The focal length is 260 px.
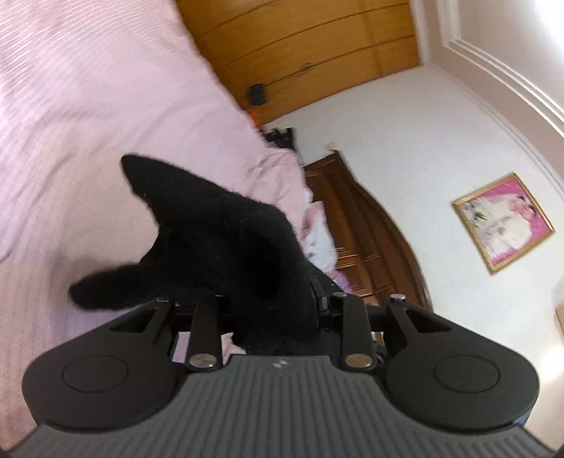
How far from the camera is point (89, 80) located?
0.32 m

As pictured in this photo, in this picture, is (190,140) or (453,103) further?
(453,103)

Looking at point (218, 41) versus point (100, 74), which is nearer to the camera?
point (100, 74)

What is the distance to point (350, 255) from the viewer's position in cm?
156.5

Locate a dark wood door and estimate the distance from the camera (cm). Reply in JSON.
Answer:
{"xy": [367, 240], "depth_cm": 162.7}

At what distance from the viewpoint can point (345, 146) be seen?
2244mm

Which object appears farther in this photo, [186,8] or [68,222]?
[186,8]

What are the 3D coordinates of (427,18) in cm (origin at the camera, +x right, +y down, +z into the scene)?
(168.6, -229.8, 193.5)

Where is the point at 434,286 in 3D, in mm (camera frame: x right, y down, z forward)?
(981, 414, 1405)

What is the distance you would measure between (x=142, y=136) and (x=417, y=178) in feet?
6.28

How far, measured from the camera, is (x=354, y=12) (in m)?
1.93

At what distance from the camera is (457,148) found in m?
1.77

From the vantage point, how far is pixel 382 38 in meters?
2.20

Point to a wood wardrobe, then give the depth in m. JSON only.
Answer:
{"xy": [303, 39], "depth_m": 2.141}

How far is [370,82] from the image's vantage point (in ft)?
8.53

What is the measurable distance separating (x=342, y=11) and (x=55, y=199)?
9.181ft

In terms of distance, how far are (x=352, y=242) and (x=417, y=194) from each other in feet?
2.17

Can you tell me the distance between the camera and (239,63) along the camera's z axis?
7.343 feet

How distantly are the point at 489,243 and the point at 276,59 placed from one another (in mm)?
2479
